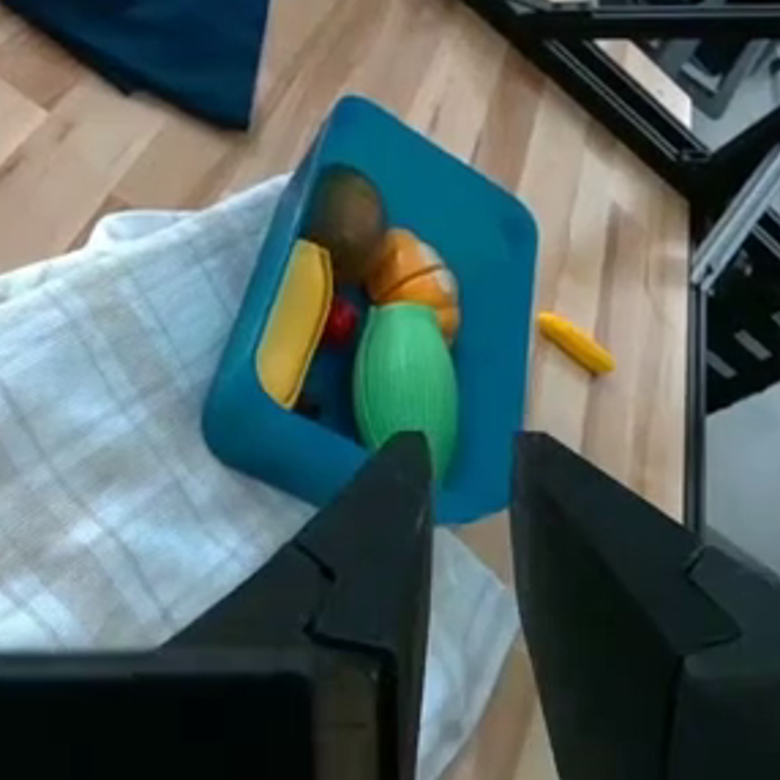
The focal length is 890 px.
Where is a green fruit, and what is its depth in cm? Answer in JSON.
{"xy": [407, 383], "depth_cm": 39.8}
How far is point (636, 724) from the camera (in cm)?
6.7
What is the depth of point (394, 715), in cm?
6.1
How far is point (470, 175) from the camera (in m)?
0.460
